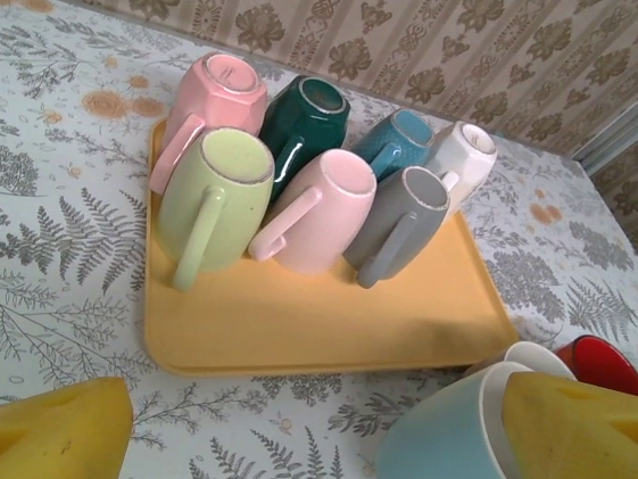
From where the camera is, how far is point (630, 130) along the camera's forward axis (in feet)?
2.721

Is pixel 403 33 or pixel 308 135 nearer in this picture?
pixel 308 135

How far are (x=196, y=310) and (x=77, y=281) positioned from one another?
90 mm

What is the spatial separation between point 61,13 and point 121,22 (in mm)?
62

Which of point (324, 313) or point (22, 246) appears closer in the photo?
point (22, 246)

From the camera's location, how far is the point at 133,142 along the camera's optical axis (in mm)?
422

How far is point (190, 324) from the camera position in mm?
342

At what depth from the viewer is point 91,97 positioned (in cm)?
43.0

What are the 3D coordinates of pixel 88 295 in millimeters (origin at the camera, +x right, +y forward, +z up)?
(-171, 323, -41)

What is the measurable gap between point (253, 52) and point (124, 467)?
53.9cm

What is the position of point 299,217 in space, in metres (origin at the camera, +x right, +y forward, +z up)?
(-0.016, 0.359, 0.018)

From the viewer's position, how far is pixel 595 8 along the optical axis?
0.646 metres

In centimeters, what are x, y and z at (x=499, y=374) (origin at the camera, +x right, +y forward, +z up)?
(10.9, 27.0, -8.2)

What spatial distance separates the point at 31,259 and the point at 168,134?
0.146 metres

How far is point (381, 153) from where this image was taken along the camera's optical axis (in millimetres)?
440

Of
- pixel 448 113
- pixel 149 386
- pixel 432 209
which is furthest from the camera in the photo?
pixel 448 113

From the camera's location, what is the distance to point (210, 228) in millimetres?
307

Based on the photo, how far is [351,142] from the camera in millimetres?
576

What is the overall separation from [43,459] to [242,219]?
267 mm

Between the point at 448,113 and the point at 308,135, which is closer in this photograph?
the point at 308,135

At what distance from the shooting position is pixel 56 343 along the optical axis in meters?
0.297

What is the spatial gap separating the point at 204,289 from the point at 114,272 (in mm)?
71

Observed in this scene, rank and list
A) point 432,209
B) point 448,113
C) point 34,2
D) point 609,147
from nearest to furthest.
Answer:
point 432,209, point 34,2, point 448,113, point 609,147
